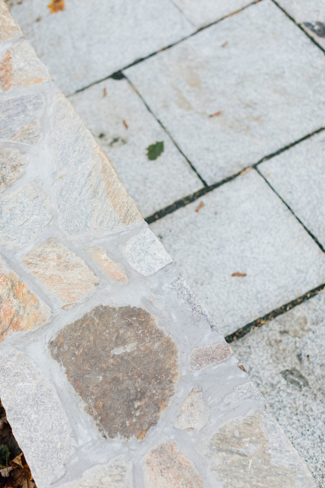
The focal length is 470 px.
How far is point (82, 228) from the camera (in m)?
1.011
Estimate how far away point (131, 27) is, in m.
1.539
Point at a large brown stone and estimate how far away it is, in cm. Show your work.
Pixel: (119, 367)
Edges: (89, 312), (150, 426)
Apparent size = sqrt((150 - 89)^2 + (426 - 312)^2) = 129 px
Actual size: about 25.3 cm
Depth = focal length * actual size / apparent size = 470 * 25.3 / 129 = 92.2 cm
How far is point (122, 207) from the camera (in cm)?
101.2
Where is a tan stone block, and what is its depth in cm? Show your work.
Pixel: (62, 272)
Edges: (32, 249), (90, 295)
Apparent size = sqrt((90 - 32)^2 + (295 - 249)^2) = 74 px
Actual size: about 15.6 cm
Depth = focal length * actual size / apparent size = 470 * 15.6 / 74 = 99.1 cm
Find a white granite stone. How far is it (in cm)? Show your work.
Pixel: (132, 144)
Edges: (92, 87), (175, 199)
Apparent size = sqrt((175 - 92)^2 + (199 - 87)^2) = 139 px
Actual size: about 41.3 cm
Depth = focal length * actual size / apparent size = 470 * 41.3 / 139 = 139.6 cm
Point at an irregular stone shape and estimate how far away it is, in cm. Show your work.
Pixel: (85, 178)
Edges: (55, 99), (107, 233)
Apparent size = sqrt((107 - 55)^2 + (233 - 99)^2) = 144 px
Actual size: about 31.7 cm
Depth = focal length * actual size / apparent size = 470 * 31.7 / 144 = 103.5 cm
